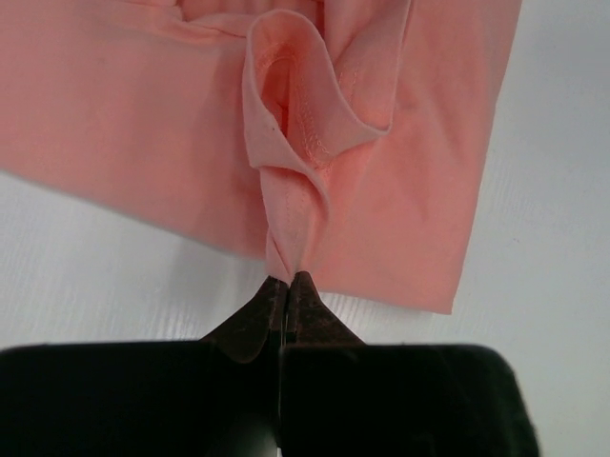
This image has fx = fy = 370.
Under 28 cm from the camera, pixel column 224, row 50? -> Yes.
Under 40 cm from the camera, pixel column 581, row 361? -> Yes.
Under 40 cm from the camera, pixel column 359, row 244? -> Yes.
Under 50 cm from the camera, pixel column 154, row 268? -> Yes.
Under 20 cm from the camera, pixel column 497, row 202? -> No.
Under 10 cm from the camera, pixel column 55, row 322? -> No.
